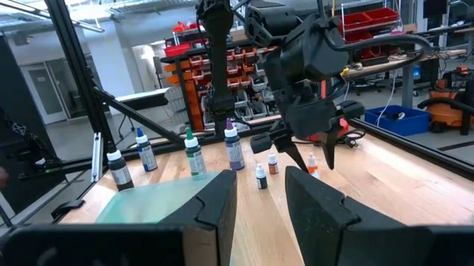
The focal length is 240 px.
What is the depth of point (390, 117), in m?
2.499
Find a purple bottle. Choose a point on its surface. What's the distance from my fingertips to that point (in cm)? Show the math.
Where the fingertips would meet: pixel (261, 174), depth ≈ 10.9 cm
Purple bottle: pixel (232, 140), depth ≈ 53.4 cm
Forward = object depth − fingertip depth = 53.4 − 10.9 = 42.5 cm
Right of the fingertips ≈ -2.3 cm
Down from the fingertips ≈ -0.5 cm
Straight-line distance = √(forward² + right² + down²) = √(42.5² + (-2.3)² + (-0.5)²) = 42.6 cm
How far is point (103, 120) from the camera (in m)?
0.719
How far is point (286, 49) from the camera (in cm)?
32.1
